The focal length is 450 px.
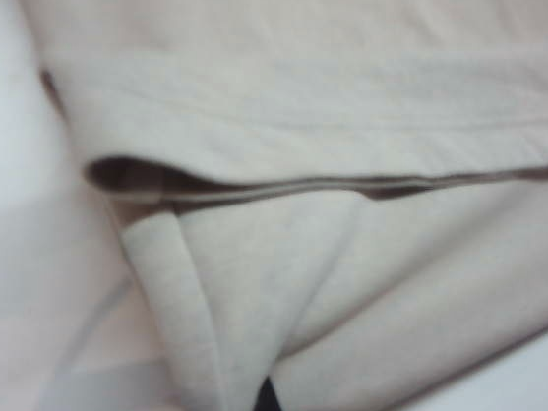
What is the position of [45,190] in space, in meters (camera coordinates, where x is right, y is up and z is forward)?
(-0.070, 0.005, 0.139)

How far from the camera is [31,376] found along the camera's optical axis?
0.436 feet

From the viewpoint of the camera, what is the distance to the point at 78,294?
0.456 ft

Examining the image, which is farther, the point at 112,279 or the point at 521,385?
the point at 521,385

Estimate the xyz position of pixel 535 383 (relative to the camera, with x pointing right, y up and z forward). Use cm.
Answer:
(11.3, -7.7, 19.1)

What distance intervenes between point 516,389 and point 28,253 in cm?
19.3

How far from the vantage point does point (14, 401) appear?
0.131m

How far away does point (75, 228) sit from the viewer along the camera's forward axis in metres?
0.141

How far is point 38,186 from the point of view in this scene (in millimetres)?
139

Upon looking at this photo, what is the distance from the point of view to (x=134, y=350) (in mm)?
142

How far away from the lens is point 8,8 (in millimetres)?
142

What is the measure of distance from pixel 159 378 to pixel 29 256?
0.055 m

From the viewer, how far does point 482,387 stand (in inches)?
7.16

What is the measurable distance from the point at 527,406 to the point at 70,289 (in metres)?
0.186

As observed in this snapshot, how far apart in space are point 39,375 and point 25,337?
0.039ft

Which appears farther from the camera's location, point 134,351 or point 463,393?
point 463,393

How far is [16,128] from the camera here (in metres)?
0.139

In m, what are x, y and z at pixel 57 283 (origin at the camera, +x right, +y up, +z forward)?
(-0.065, -0.024, 0.138)

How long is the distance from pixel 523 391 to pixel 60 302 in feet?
0.606
